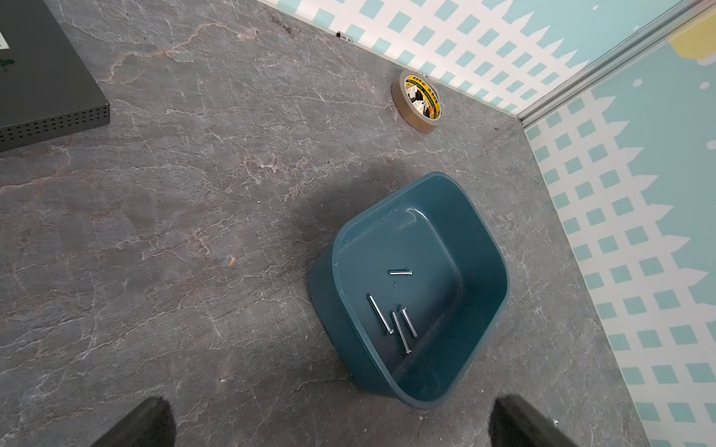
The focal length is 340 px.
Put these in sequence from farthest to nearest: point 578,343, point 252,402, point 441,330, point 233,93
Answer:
point 578,343 → point 441,330 → point 233,93 → point 252,402

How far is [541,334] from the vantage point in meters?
0.54

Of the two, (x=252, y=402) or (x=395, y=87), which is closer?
(x=252, y=402)

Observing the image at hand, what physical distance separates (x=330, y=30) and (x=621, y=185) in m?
0.66

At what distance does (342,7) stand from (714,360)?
32.62 inches

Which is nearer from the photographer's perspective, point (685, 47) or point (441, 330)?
point (441, 330)

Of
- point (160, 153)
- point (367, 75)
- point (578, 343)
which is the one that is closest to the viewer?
point (160, 153)

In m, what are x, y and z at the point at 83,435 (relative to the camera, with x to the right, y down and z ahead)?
(-0.165, 0.119, 0.184)

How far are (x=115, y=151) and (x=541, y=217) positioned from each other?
0.71m

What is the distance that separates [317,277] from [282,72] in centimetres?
25.1

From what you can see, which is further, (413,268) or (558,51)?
(558,51)

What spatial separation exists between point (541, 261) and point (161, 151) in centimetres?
62.3

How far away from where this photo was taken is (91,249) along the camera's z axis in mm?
219

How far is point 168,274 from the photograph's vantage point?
245 mm

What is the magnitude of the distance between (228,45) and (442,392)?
39.5 cm

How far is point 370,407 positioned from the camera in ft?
1.02

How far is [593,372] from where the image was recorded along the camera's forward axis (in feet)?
1.95

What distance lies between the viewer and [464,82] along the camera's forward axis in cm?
73.0

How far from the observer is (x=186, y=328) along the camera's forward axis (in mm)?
239

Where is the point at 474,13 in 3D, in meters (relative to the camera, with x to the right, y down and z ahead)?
(0.191, -0.330, 0.589)

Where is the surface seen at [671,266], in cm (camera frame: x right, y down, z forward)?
(57.6, 7.6, 68.1)

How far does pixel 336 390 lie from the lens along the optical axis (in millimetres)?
296

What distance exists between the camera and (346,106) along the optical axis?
1.494 ft
